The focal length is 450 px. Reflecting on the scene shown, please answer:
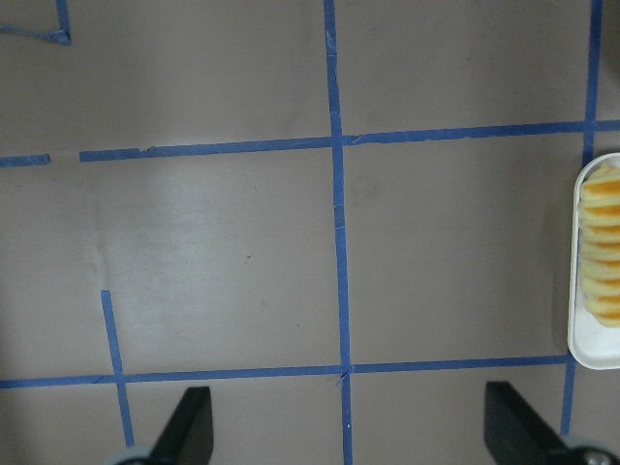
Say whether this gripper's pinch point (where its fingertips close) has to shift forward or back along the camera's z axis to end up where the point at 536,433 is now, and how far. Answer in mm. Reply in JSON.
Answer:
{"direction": "back", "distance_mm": 47}

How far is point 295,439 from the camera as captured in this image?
503mm

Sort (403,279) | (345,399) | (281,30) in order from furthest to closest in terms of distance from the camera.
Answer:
(345,399) > (403,279) > (281,30)

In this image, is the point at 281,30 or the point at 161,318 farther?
the point at 161,318

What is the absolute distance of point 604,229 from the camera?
403 millimetres

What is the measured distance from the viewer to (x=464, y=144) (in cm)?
43.0

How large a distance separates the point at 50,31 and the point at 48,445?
1.461ft

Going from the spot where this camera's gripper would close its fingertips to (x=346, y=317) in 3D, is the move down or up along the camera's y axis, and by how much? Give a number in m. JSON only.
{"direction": "down", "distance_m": 0.032}

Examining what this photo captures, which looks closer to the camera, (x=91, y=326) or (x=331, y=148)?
(x=331, y=148)

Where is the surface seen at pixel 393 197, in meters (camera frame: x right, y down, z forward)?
(0.077, -0.032, 0.442)

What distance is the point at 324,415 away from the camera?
496mm

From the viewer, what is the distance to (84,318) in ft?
1.555

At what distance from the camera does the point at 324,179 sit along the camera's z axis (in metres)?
0.439

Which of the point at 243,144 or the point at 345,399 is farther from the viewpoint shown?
the point at 345,399

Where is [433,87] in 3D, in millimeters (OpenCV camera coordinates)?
(110, -133, 419)

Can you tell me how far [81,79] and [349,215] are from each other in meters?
0.285

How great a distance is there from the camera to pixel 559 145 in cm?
42.8

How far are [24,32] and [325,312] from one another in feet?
1.289

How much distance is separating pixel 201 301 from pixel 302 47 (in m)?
0.271

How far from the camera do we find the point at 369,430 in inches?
19.63

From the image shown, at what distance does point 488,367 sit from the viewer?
48.0 cm

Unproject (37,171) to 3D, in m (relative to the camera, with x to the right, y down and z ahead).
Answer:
(-0.275, -0.057, 0.440)

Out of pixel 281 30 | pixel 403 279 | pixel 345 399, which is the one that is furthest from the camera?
pixel 345 399

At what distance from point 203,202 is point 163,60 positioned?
5.43 inches

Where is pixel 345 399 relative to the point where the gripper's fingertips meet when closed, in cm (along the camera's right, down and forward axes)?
(2.1, 12.7, 33.1)

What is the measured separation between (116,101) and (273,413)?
1.189ft

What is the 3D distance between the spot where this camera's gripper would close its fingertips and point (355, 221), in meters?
0.297
